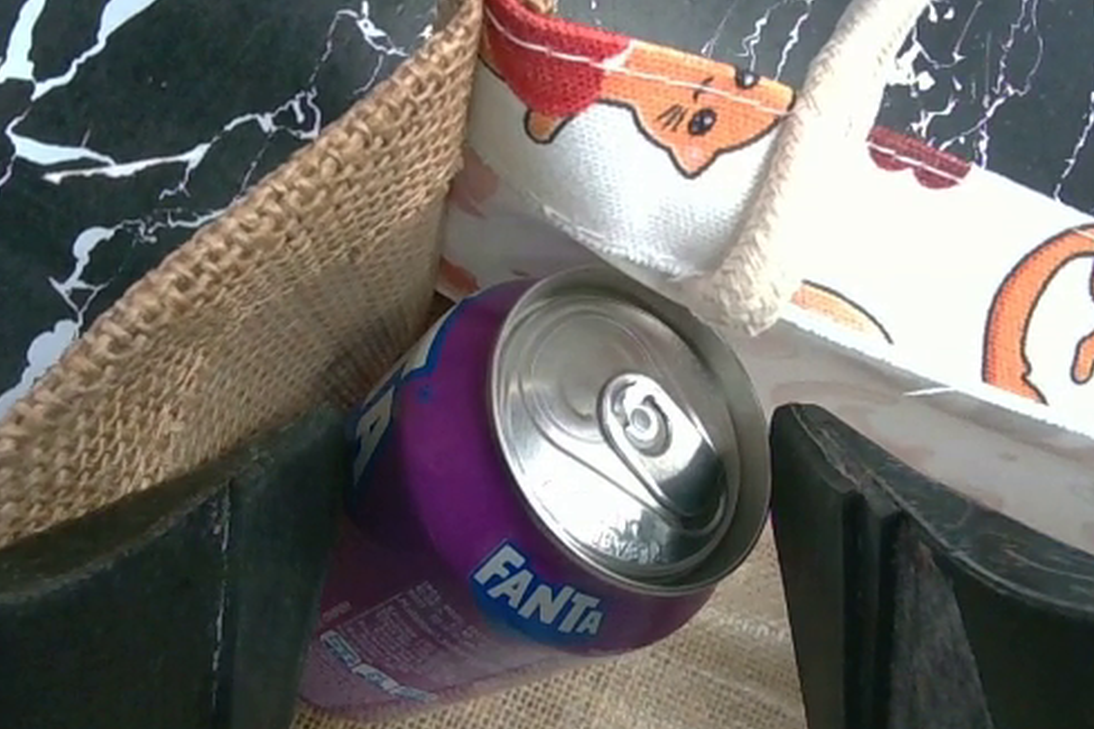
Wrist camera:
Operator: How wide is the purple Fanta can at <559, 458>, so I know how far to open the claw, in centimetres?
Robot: 6.9
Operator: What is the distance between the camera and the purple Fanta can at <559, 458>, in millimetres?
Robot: 122
